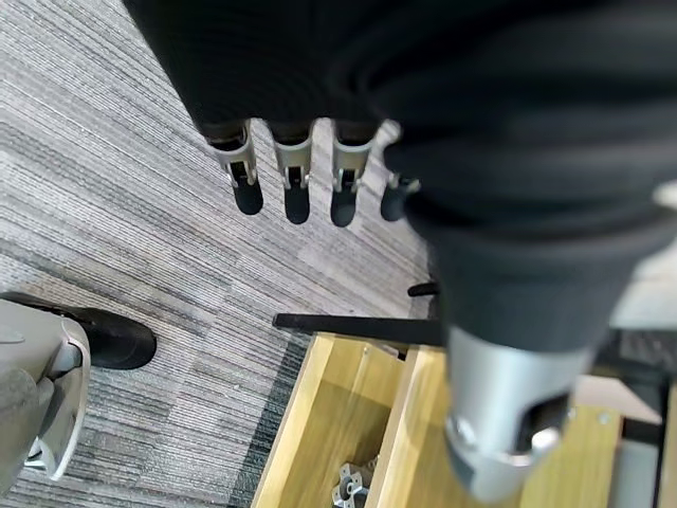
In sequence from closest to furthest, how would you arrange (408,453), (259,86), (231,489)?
(259,86) → (408,453) → (231,489)

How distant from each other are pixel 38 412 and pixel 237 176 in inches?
8.04

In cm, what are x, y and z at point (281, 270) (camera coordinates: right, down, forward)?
(-10.6, -0.4, 52.9)

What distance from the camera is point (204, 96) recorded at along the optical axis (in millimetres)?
67

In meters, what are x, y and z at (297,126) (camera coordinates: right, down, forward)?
(-0.018, -0.053, 0.118)

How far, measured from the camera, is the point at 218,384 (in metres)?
0.47

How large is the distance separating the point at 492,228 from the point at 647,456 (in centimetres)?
30.9

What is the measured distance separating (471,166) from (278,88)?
43 millimetres

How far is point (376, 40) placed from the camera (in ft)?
0.15

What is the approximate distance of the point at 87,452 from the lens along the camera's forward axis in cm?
39.0

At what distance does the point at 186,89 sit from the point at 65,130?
0.49 metres

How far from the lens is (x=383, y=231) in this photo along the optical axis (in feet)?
2.14

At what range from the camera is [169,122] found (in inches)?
18.31

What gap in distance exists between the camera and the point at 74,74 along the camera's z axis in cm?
41.5

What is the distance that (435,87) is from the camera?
0.04 meters

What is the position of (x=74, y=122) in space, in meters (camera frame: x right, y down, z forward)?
(-0.344, -0.190, 0.411)

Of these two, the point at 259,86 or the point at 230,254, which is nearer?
the point at 259,86

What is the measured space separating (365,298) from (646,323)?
1.533 feet

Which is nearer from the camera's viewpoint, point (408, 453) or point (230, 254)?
point (408, 453)

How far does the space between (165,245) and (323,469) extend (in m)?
0.36

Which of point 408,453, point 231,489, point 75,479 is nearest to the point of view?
point 408,453

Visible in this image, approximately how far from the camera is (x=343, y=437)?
42.8 centimetres

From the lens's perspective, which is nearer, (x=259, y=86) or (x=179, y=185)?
(x=259, y=86)
